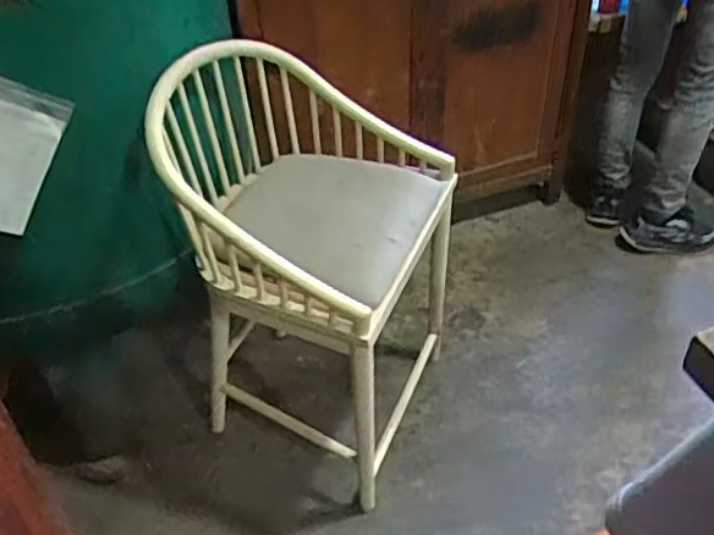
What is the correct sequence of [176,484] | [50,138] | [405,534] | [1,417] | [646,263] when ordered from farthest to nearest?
[646,263], [176,484], [405,534], [50,138], [1,417]

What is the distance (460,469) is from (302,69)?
943mm

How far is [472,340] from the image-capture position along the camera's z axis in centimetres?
194.2

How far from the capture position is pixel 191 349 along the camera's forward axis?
5.681 feet

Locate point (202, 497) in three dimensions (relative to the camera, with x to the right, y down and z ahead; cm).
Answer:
(-36.6, 54.5, 173.9)

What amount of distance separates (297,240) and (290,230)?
0.113 feet

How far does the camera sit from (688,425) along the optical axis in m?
1.708

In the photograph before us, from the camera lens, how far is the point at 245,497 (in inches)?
66.03

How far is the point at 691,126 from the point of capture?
6.276 ft

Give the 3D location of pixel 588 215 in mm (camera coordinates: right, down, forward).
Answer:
(686, -154, 2175)

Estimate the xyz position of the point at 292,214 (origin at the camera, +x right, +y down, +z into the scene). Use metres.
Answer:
(-0.134, -0.111, 1.529)

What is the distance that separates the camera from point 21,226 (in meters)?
1.212

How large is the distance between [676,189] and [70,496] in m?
1.702

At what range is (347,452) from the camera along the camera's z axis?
1.500 m

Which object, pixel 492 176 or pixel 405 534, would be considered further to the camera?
pixel 492 176

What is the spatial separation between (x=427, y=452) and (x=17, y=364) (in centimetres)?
92.2

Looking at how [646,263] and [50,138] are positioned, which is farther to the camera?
[646,263]

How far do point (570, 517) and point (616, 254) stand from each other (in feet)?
2.818

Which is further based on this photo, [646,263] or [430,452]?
[646,263]

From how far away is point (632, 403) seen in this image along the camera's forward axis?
1.720m

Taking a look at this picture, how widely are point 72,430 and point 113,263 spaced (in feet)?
1.544

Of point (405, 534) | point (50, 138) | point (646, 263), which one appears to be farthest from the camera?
point (646, 263)

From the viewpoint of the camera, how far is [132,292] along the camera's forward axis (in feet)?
5.164
